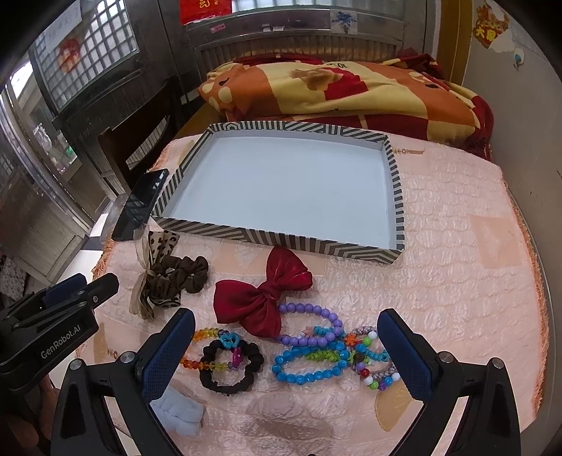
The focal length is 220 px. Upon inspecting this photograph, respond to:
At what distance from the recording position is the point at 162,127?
530mm

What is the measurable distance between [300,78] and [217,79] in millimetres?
187

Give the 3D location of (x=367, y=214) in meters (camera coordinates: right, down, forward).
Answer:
(0.111, -0.044, 0.270)

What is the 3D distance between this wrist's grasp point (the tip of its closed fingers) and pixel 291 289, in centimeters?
8.5

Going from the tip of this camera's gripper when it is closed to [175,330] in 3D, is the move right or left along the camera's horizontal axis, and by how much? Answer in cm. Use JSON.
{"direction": "left", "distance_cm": 5.0}

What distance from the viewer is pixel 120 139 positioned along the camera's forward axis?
1.117 feet

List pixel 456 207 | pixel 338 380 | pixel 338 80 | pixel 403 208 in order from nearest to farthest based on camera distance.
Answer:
pixel 338 380 < pixel 403 208 < pixel 456 207 < pixel 338 80

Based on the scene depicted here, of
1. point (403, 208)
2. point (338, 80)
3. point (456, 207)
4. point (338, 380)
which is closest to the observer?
point (338, 380)

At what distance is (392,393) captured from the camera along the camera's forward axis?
0.163 metres

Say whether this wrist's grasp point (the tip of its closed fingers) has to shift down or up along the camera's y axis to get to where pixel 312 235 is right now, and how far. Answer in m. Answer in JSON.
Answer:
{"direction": "up", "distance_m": 0.052}

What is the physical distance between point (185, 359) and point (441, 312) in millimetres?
298

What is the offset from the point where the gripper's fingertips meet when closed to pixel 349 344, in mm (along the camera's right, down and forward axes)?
(63, 57, 59)

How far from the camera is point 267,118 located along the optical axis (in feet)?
1.228

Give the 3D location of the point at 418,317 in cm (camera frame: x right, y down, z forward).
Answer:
(15.2, 7.8, 19.9)

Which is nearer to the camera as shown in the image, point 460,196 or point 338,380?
point 338,380

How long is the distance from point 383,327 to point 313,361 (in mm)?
120

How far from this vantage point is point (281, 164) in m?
0.331

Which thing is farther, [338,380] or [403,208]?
[403,208]

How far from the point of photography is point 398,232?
0.227 metres

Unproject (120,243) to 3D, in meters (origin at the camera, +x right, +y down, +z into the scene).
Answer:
(-0.272, -0.007, 0.287)

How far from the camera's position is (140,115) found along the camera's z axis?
1.245 feet

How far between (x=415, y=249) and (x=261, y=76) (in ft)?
1.335

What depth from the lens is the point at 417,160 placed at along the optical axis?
318mm

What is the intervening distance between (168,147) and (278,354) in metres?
0.445

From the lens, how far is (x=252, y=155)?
0.351 metres

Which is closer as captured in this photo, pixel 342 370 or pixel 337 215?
pixel 342 370

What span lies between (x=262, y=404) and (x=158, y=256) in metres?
0.216
